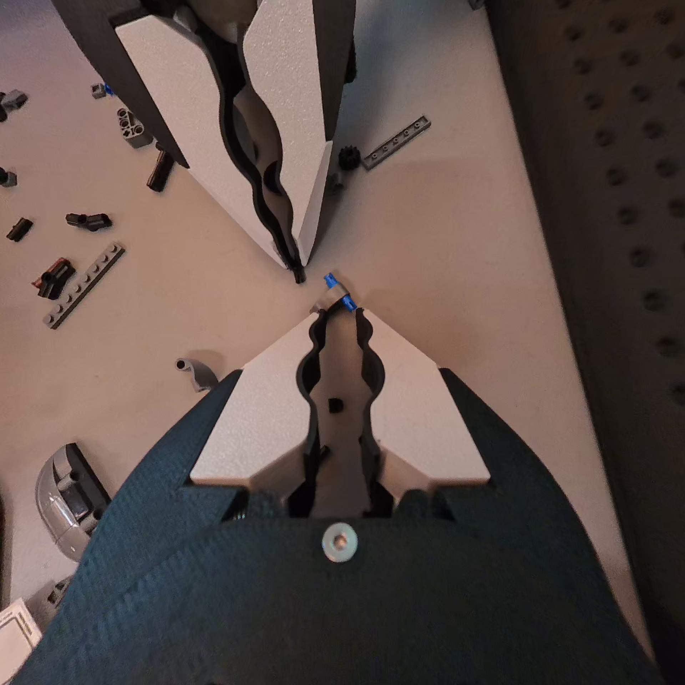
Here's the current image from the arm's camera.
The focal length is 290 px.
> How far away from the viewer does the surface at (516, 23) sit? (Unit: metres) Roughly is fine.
The surface at (516, 23) sits about 0.17 metres away.
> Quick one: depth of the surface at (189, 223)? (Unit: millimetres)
It's 180 millimetres away.
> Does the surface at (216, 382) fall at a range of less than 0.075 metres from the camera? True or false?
False.
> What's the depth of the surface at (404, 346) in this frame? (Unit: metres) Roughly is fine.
About 0.10 metres from the camera.
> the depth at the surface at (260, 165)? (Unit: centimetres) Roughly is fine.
Depth: 18 centimetres.
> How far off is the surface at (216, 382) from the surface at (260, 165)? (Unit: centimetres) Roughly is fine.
Estimated: 14 centimetres.
